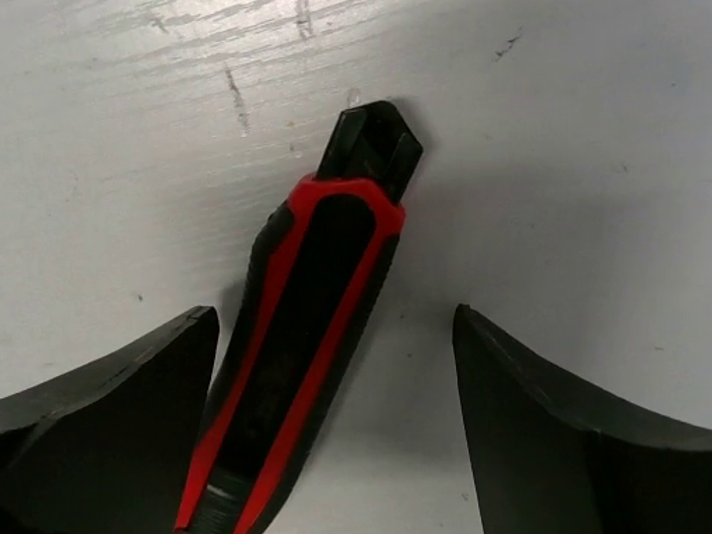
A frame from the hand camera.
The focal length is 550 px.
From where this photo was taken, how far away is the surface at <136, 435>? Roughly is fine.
10 cm

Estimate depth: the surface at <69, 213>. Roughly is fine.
15 cm

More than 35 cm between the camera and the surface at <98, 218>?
no

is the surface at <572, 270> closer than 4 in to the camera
no

